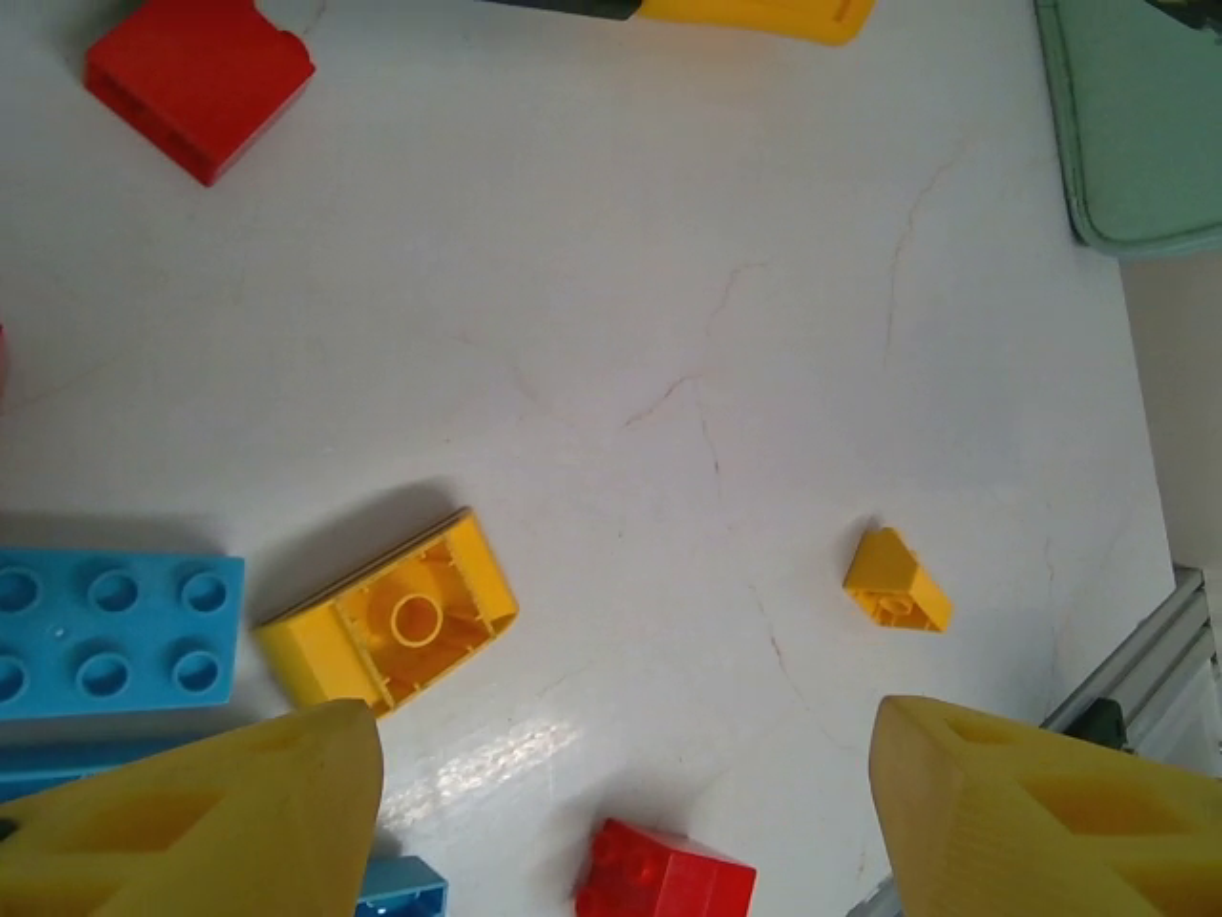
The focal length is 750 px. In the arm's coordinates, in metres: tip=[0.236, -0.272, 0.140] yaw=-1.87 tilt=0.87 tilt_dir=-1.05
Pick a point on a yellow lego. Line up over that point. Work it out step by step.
Yellow lego: pixel (384, 631)
Going straight down, the gripper lands at: (347, 659)
Gap right in the image ≈ 0.010 m
Gap up in the image ≈ 0.006 m
Image right, in the arm's axes = (cos(yaw), sin(yaw)) = (cos(-1.87), sin(-1.87)) = (-0.295, -0.956)
Image up, in the arm's axes = (-sin(yaw), cos(yaw)) = (0.956, -0.295)
Move = gap right × image right + gap up × image up = 0.010 × (-0.295, -0.956) + 0.006 × (0.956, -0.295) = (0.003, -0.011) m
Target = tip + move = (0.236, -0.272) + (0.003, -0.011) = (0.239, -0.283) m
Distance to move = √(0.003² + (-0.011)²) = 0.011 m
Lined up already (within 0.02 m)? 0.011 < 0.02, so yes
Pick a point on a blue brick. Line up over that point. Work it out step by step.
Blue brick: pixel (104, 631)
Going straight down, the gripper lands at: (347, 659)
Gap right in the image ≈ -0.048 m
Gap up in the image ≈ 0.009 m
Image right, in the arm's axes = (cos(yaw), sin(yaw)) = (cos(-1.87), sin(-1.87)) = (-0.295, -0.956)
Image up, in the arm's axes = (-sin(yaw), cos(yaw)) = (0.956, -0.295)
Move = gap right × image right + gap up × image up = -0.048 × (-0.295, -0.956) + 0.009 × (0.956, -0.295) = (0.023, 0.043) m
Target = tip + move = (0.236, -0.272) + (0.023, 0.043) = (0.259, -0.229) m
Distance to move = √(0.023² + 0.043²) = 0.049 m
Lined up already (within 0.02 m)? 0.049 ≥ 0.02, so no
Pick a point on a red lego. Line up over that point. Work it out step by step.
Red lego: pixel (197, 71)
Going straight down, the gripper lands at: (347, 659)
Gap right in the image ≈ -0.039 m
Gap up in the image ≈ 0.133 m
Image right, in the arm's axes = (cos(yaw), sin(yaw)) = (cos(-1.87), sin(-1.87)) = (-0.295, -0.956)
Image up, in the arm's axes = (-sin(yaw), cos(yaw)) = (0.956, -0.295)
Move = gap right × image right + gap up × image up = -0.039 × (-0.295, -0.956) + 0.133 × (0.956, -0.295) = (0.139, -0.002) m
Target = tip + move = (0.236, -0.272) + (0.139, -0.002) = (0.375, -0.274) m
Distance to move = √(0.139² + (-0.002)²) = 0.139 m
Lined up already (within 0.02 m)? 0.139 ≥ 0.02, so no
